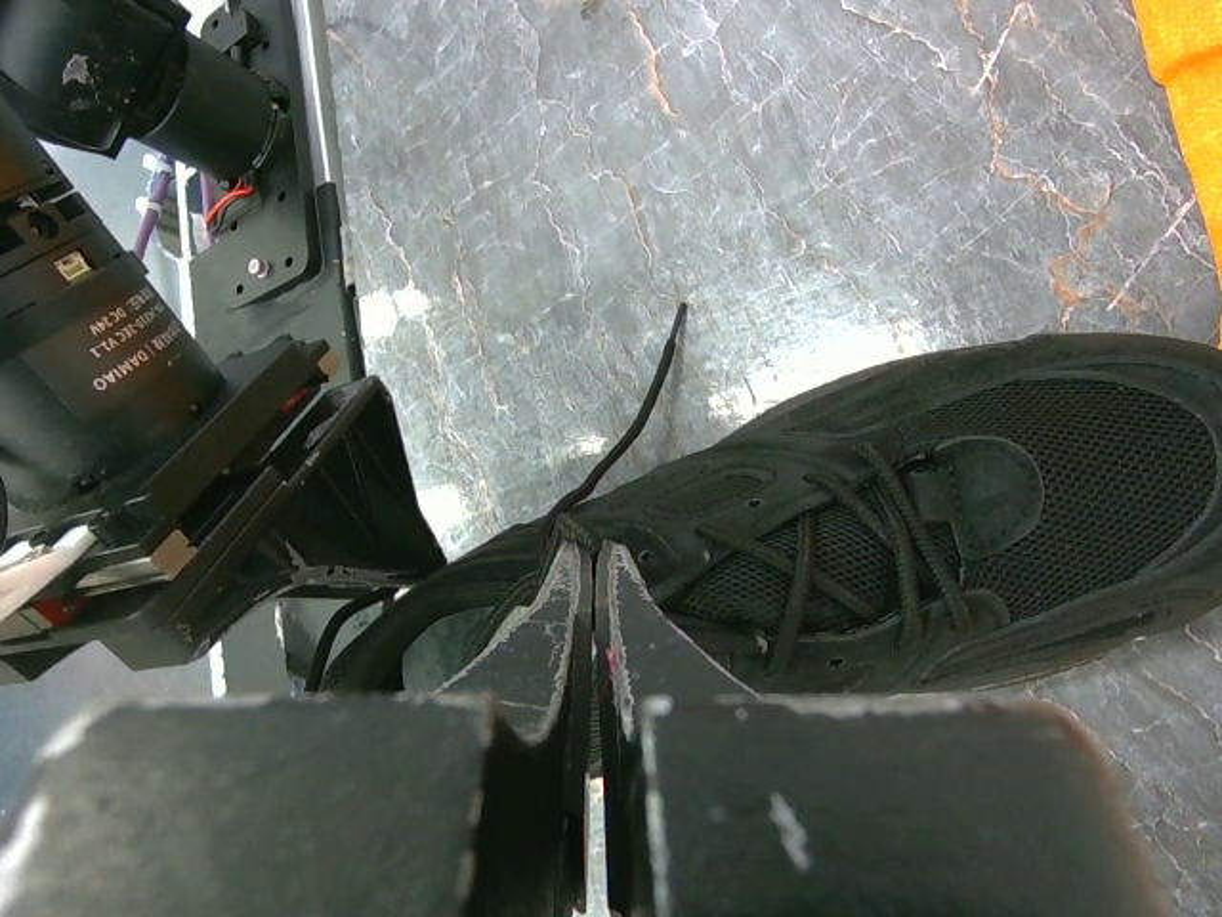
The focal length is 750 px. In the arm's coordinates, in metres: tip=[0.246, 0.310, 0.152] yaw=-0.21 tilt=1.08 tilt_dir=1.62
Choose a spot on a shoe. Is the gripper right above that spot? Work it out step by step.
Shoe: at (978, 516)
Going straight down, the gripper lands at: (666, 567)
Offset right in the picture ≈ 0.069 m
Offset up in the picture ≈ 0.011 m
Picture right, in the arm's axes = (cos(yaw), sin(yaw)) = (cos(-0.21), sin(-0.21)) = (0.978, -0.208)
Picture up, in the arm's axes = (-sin(yaw), cos(yaw)) = (0.208, 0.978)
Move = offset right × picture right + offset up × picture up = 0.069 × (0.978, -0.208) + 0.011 × (0.208, 0.978) = (0.070, -0.004) m
New position = tip + move = (0.246, 0.310) + (0.070, -0.004) = (0.316, 0.306) m
Length of the move = √(0.070² + (-0.004)²) = 0.070 m
Lined up (within 0.02 m)? 0.070 ≥ 0.02, so no
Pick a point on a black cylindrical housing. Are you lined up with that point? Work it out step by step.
Black cylindrical housing: at (107, 381)
Going straight down, the gripper lands at: (666, 567)
Offset right in the picture ≈ -0.102 m
Offset up in the picture ≈ 0.041 m
Picture right, in the arm's axes = (cos(yaw), sin(yaw)) = (cos(-0.21), sin(-0.21)) = (0.978, -0.208)
Picture up, in the arm's axes = (-sin(yaw), cos(yaw)) = (0.208, 0.978)
Move = offset right × picture right + offset up × picture up = -0.102 × (0.978, -0.208) + 0.041 × (0.208, 0.978) = (-0.091, 0.061) m
New position = tip + move = (0.246, 0.310) + (-0.091, 0.061) = (0.155, 0.371) m
Length of the move = √((-0.091)² + 0.061²) = 0.110 m
Lined up (within 0.02 m)? 0.110 ≥ 0.02, so no
